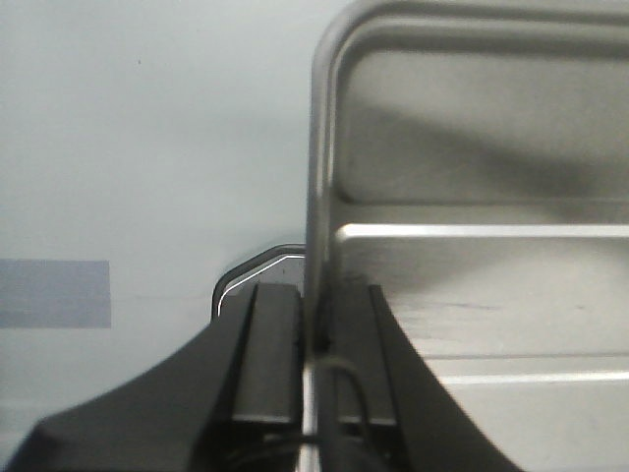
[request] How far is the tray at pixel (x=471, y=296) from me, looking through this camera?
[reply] 14.6 cm.
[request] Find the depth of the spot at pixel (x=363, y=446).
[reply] 6.9 cm.
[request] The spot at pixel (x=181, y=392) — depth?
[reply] 6.9 cm.
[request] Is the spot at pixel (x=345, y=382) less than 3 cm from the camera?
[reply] No.
